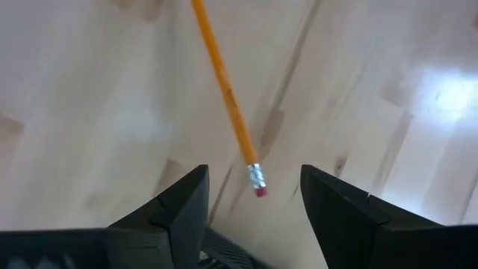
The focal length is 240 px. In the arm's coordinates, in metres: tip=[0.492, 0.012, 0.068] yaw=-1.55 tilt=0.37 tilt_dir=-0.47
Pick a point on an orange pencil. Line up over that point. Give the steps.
Orange pencil: at (243, 137)
Where the gripper would land: (235, 155)
Error right in the picture ≈ 0.006 m
Error up in the picture ≈ 0.013 m
Picture right, in the arm's axes = (cos(yaw), sin(yaw)) = (cos(-1.55), sin(-1.55)) = (0.021, -1.000)
Picture up, in the arm's axes = (-sin(yaw), cos(yaw)) = (1.000, 0.021)
Move = error right × picture right + error up × picture up = 0.006 × (0.021, -1.000) + 0.013 × (1.000, 0.021) = (0.013, -0.006) m
Goal = tip + move = (0.492, 0.012) + (0.013, -0.006) = (0.505, 0.006) m
Length of the move = √(0.013² + (-0.006)²) = 0.014 m
Lined up already (within 0.02 m)? 0.014 < 0.02, so yes
